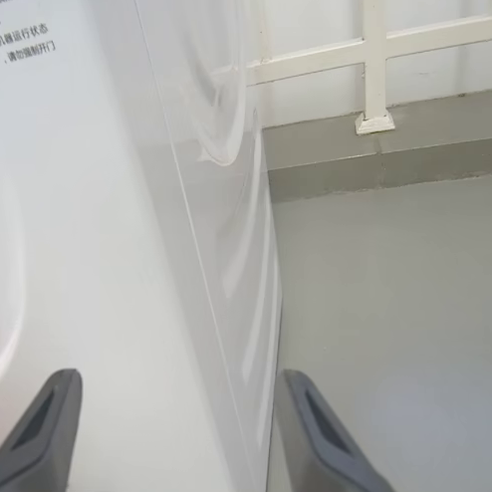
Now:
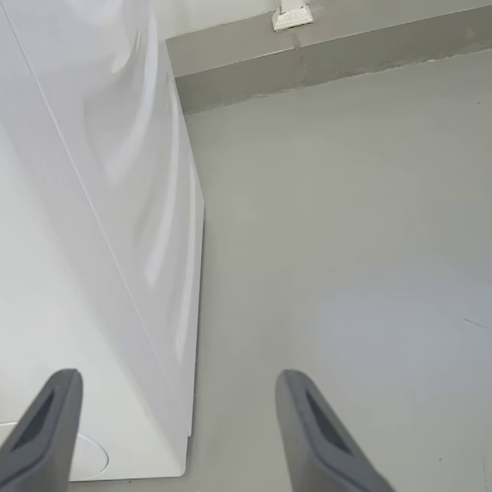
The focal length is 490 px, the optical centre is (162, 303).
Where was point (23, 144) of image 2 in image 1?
[180, 277]
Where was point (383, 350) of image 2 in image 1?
[456, 459]
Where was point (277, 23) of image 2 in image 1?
[360, 128]
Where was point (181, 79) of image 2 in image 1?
[272, 172]
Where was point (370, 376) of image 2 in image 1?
[442, 485]
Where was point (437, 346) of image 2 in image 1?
out of view
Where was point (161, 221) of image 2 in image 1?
[254, 318]
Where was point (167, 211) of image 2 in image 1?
[258, 307]
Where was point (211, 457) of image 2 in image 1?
out of view
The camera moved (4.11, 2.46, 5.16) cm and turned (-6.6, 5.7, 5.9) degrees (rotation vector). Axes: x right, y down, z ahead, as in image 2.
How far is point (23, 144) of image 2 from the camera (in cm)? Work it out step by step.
Match in image 1: (180, 277)
Lens distortion: small
Corrected for the turn = (180, 277) rotated by (6.6, -5.7, -5.9) degrees = (125, 221)
Shift in x = 125 - 23 = 102 px
Pixels from centre = 125 - 162 = -37 px
Depth = (focal length * move right - pixels from centre * move ahead) / shift = (490 * 4.11 - (-37) * 5.16) / 102 = (2013.9 - (-190.92)) / 102 = 2204.82 / 102 = 21.6 cm
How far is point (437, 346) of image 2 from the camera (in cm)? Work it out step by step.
Match in image 1: out of view, so can't triangulate
Estimated depth: about 45.5 cm
